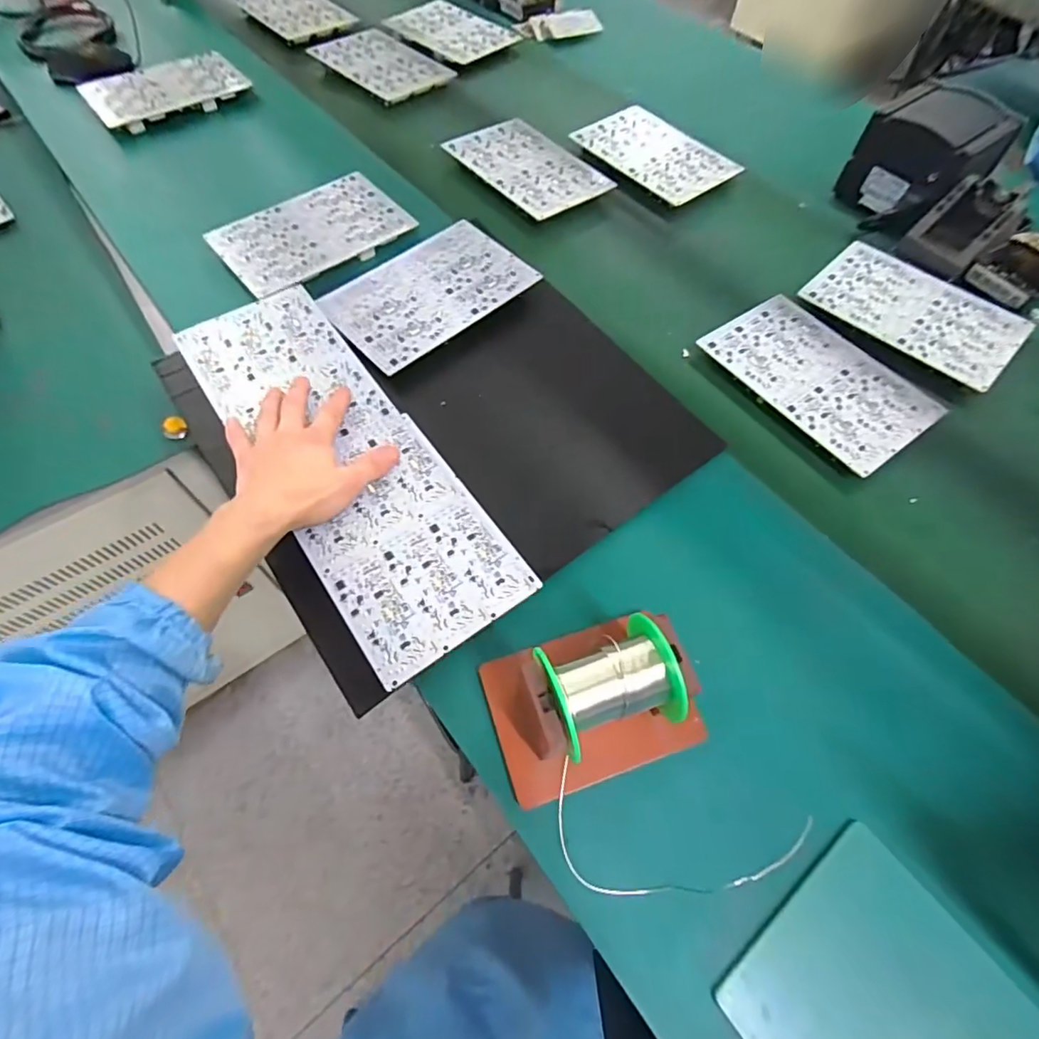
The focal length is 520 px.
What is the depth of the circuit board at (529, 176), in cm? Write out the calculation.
Edge pixels: (442, 144), (616, 185)
True size: about 23.8 cm
Size in pixels = sqrt((616 - 442)^2 + (185 - 144)^2) = 179 px
Distance from the camera = focal length * true size / size in pixels = 520 * 23.8 / 179 = 69.1 cm
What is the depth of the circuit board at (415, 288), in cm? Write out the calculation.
Edge pixels: (348, 340), (502, 245)
True size: about 19.5 cm
Size in pixels = sqrt((502 - 348)^2 + (340 - 245)^2) = 181 px
Distance from the camera = focal length * true size / size in pixels = 520 * 19.5 / 181 = 56.0 cm
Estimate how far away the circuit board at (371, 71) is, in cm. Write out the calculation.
Edge pixels: (306, 50), (455, 76)
True size: about 23.7 cm
Size in pixels = sqrt((455 - 306)^2 + (76 - 50)^2) = 151 px
Distance from the camera = focal length * true size / size in pixels = 520 * 23.7 / 151 = 81.6 cm
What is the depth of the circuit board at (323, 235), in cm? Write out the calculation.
Edge pixels: (228, 268), (393, 201)
True size: about 21.1 cm
Size in pixels = sqrt((393 - 228)^2 + (268 - 201)^2) = 178 px
Distance from the camera = focal length * true size / size in pixels = 520 * 21.1 / 178 = 61.6 cm
